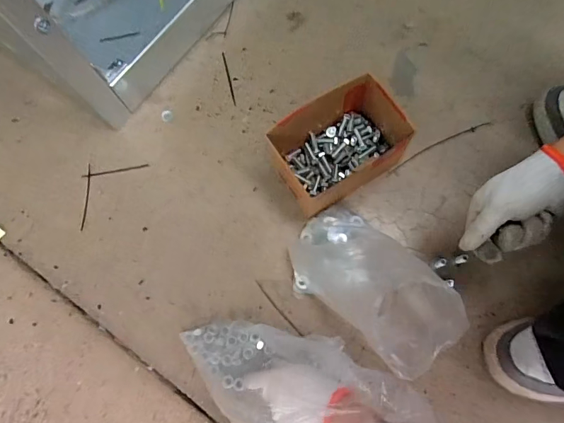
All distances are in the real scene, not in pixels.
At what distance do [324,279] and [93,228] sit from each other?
369 millimetres

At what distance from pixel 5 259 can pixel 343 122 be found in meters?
0.566

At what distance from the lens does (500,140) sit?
0.633m

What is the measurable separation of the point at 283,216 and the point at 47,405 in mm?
431

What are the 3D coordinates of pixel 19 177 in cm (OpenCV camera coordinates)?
(-42.7, -5.5, 67.0)

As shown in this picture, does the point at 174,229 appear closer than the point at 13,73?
Yes

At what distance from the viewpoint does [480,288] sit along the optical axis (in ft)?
1.907

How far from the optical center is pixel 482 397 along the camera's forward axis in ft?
1.777

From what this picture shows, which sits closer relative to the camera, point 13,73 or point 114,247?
point 114,247

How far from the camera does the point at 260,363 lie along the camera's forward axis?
563mm

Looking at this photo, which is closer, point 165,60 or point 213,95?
point 213,95

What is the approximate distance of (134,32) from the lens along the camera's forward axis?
703 mm

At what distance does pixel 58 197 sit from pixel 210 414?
16.20 inches

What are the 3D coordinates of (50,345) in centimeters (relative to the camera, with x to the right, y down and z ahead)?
(-33.7, 19.6, 59.9)

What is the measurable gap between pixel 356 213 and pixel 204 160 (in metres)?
0.263

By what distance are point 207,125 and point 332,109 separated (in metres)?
0.216

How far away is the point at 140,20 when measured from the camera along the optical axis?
2.300 feet

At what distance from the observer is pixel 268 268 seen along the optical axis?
61.2 cm

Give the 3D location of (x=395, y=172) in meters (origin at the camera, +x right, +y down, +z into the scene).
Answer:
(0.186, -0.063, 0.638)

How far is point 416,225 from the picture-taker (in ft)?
2.015

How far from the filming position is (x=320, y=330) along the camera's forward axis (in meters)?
0.581
